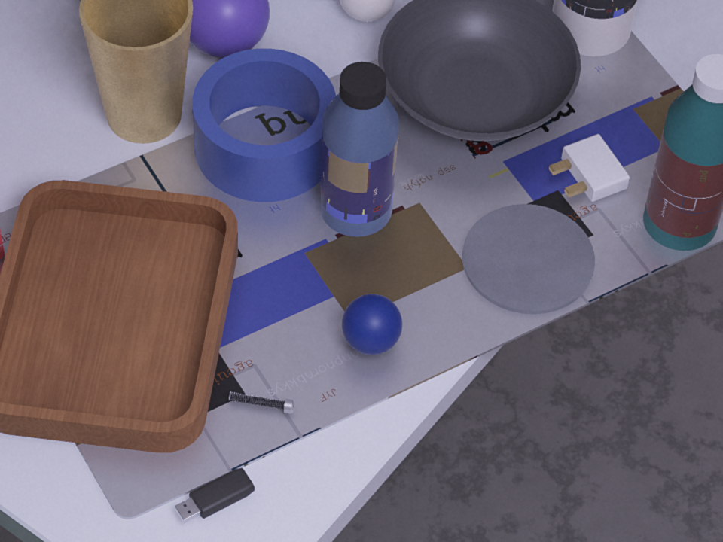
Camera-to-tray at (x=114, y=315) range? 1.38 meters.
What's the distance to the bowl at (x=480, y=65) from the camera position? 1.52 meters.
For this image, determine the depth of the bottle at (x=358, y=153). 1.35 meters.
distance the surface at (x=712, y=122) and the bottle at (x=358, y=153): 0.23 meters.
